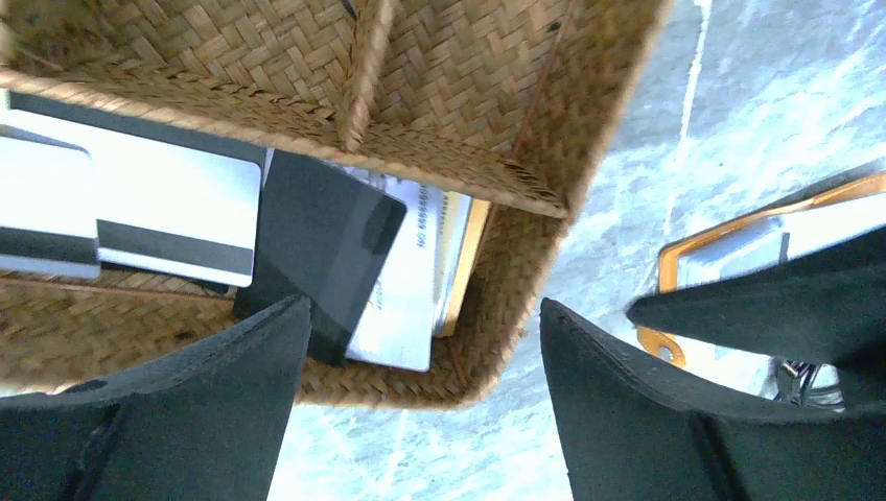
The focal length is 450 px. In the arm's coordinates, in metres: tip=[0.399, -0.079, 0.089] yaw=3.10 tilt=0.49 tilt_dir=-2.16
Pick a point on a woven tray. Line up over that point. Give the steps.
Woven tray: at (453, 94)
Where the gripper would land: (406, 265)
Gap right in the picture ≈ 0.032 m
Gap up in the picture ≈ 0.056 m
Picture right, in the arm's axes = (cos(yaw), sin(yaw)) = (cos(3.10), sin(3.10)) = (-0.999, 0.042)
Picture up, in the arm's axes = (-sin(yaw), cos(yaw)) = (-0.042, -0.999)
Move = gap right × picture right + gap up × picture up = 0.032 × (-0.999, 0.042) + 0.056 × (-0.042, -0.999) = (-0.034, -0.055) m
Target = tip + move = (0.399, -0.079) + (-0.034, -0.055) = (0.365, -0.134) m
Distance to move = √((-0.034)² + (-0.055)²) = 0.065 m
Lined up before moving (within 0.02 m)? 0.065 ≥ 0.02, so no
